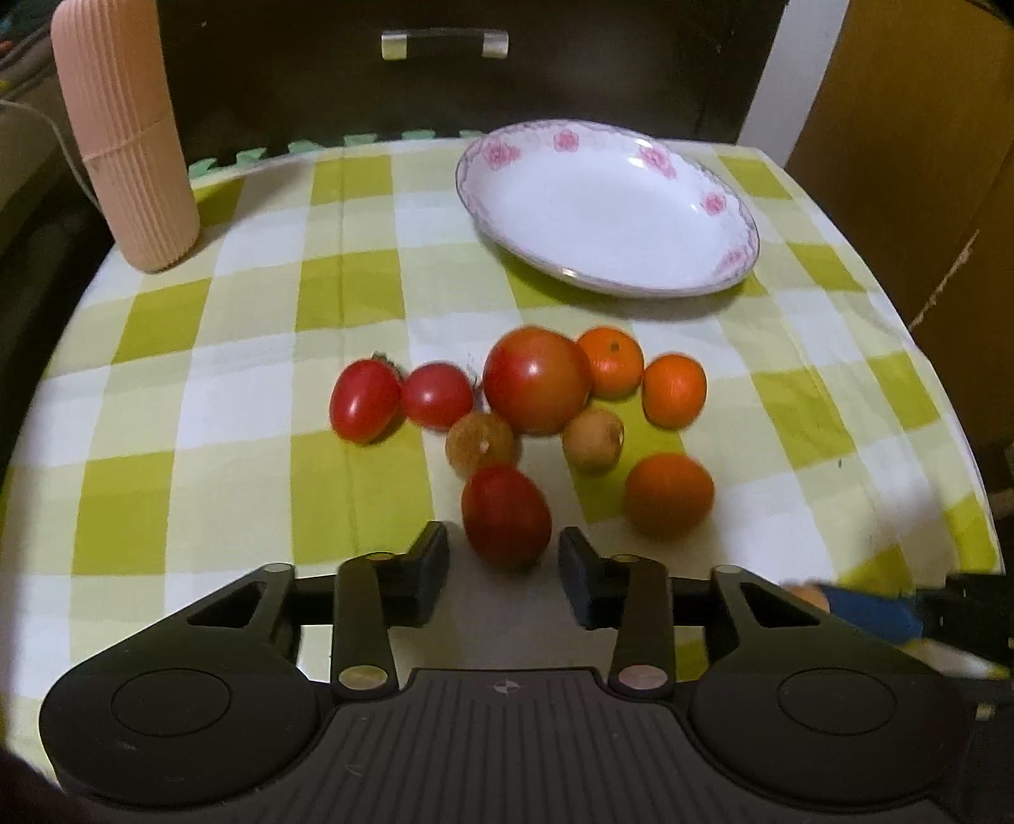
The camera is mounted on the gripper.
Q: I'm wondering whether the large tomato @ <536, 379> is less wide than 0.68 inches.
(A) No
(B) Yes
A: (A) No
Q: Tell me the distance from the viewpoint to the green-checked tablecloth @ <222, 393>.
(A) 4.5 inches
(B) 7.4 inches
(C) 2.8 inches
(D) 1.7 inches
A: (B) 7.4 inches
